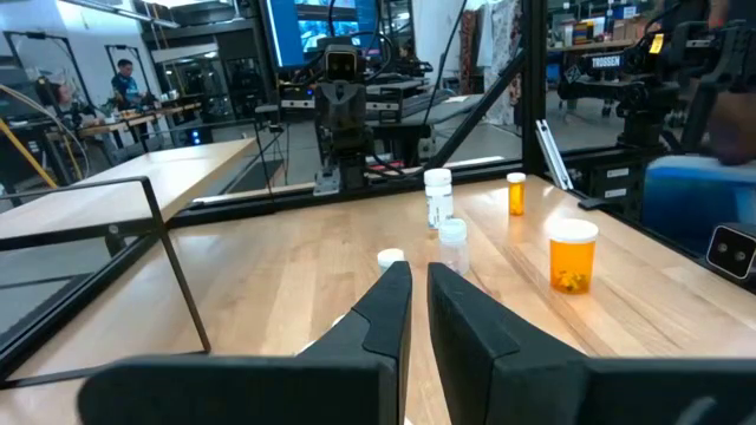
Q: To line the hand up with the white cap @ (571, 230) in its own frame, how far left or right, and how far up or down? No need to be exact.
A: right by 7 in, down by 3 in
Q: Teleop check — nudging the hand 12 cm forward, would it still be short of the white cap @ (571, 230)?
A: yes
